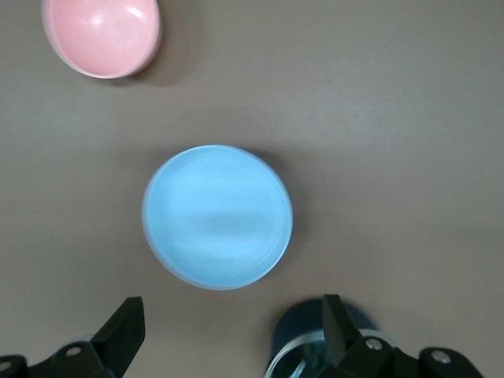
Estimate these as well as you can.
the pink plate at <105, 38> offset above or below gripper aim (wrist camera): 0.231 m up
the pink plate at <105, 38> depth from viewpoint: 0.398 m
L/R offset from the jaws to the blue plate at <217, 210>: 0.037 m to the left
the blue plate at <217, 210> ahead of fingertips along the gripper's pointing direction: 0.266 m
